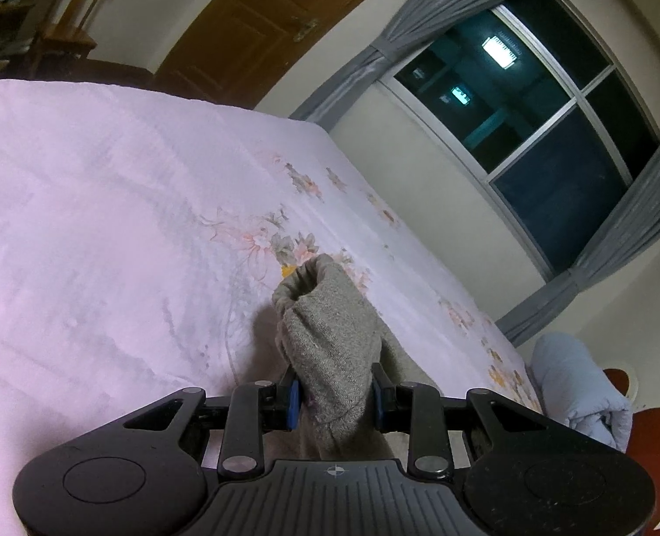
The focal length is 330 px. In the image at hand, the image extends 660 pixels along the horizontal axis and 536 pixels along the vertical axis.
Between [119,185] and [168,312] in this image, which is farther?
[119,185]

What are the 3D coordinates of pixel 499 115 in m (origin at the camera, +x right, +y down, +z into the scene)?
(0.956, -0.893, 1.553)

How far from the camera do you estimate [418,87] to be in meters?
1.59

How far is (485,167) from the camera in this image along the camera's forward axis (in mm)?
1664

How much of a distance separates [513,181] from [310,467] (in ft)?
6.55

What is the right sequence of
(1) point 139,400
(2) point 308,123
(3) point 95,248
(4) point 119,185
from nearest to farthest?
(1) point 139,400, (3) point 95,248, (4) point 119,185, (2) point 308,123

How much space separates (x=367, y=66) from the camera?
1393 mm

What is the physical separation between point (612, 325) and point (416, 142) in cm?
171.0

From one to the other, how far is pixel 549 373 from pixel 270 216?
52.42 inches

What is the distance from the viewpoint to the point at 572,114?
142.2 centimetres

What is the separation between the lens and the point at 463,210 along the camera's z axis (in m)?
1.70

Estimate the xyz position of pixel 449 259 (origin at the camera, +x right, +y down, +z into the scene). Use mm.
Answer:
(675, -53, 1785)

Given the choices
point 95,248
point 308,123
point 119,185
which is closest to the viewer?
point 95,248

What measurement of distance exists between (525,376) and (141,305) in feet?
4.79

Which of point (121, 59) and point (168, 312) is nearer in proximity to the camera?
point (168, 312)

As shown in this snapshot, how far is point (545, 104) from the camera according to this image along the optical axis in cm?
145.6

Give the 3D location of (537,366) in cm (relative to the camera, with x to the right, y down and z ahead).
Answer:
(95.4, 43.7, 124.2)

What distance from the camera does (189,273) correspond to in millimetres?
233

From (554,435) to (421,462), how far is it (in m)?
0.04

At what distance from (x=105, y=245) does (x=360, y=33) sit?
180.2 cm

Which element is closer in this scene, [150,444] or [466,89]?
[150,444]

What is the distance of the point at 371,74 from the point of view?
4.706 ft

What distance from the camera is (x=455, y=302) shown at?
93.0cm
